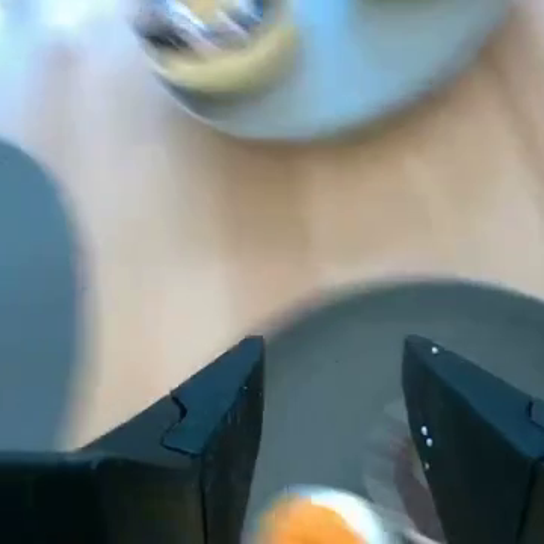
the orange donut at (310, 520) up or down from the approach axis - down
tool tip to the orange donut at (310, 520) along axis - 3.4 cm
